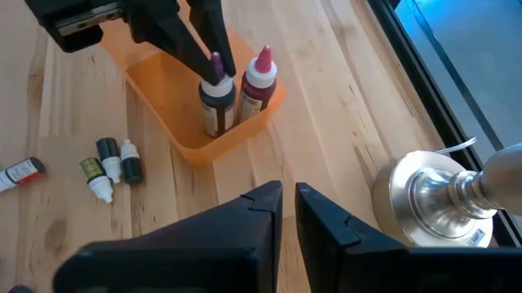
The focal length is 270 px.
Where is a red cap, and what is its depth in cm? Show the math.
Location: (263, 62)
Edges: (263, 48), (263, 72)
Apparent size = 72 − 48 = 24 px
Actual size ≈ 2.0 cm
Depth = focal length × actual size / apparent size = 270 × 2.0 / 24 = 22.5 cm
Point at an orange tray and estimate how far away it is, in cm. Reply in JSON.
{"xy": [164, 81], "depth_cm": 33.3}
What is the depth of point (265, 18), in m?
0.41
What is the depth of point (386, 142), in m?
0.35
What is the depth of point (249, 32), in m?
0.39
